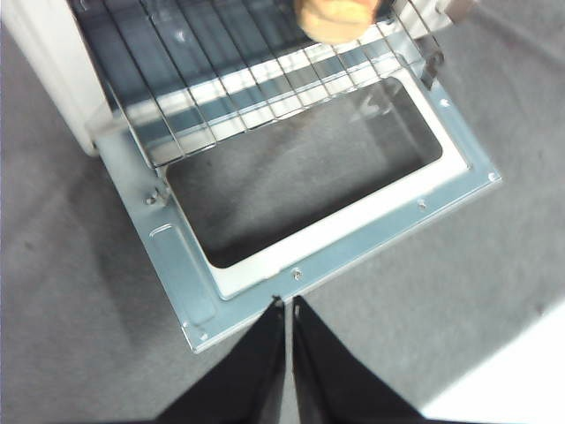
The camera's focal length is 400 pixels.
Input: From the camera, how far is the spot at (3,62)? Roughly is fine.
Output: The spot at (3,62) appears at a camera distance of 338 millimeters.
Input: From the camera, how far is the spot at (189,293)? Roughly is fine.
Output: The spot at (189,293) appears at a camera distance of 270 millimeters.
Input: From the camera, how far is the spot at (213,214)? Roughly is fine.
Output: The spot at (213,214) appears at a camera distance of 335 millimeters.
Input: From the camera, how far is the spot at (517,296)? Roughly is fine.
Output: The spot at (517,296) appears at a camera distance of 378 millimeters.
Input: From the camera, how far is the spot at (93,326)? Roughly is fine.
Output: The spot at (93,326) appears at a camera distance of 292 millimeters.
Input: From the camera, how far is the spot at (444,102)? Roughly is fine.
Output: The spot at (444,102) appears at a camera distance of 370 millimeters.
